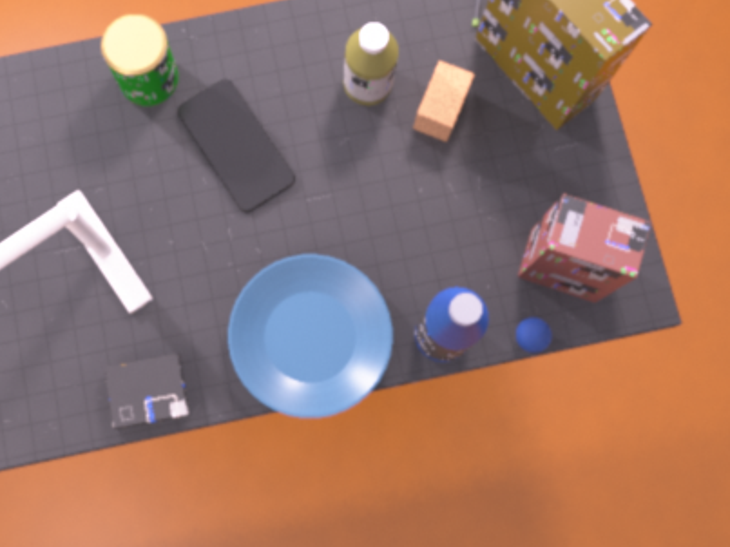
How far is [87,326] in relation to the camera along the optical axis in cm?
116.5

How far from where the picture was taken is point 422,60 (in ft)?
4.087

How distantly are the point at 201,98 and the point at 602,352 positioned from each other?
105.7 cm

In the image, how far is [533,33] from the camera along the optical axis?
111.3 centimetres

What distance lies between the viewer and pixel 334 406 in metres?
1.140

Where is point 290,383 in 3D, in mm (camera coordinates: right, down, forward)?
(-86, 125, 1158)

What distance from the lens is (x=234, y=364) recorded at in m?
1.140

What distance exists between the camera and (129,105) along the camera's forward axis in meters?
1.218

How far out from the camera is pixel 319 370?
1.164 metres

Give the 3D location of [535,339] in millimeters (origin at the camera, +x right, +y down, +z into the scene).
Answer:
(190, 74, 1148)

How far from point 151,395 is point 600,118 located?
0.631 meters

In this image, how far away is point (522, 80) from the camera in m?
1.219

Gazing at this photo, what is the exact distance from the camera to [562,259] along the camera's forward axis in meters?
1.067

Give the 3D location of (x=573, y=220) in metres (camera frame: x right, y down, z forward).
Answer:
(0.214, -0.055, 1.050)
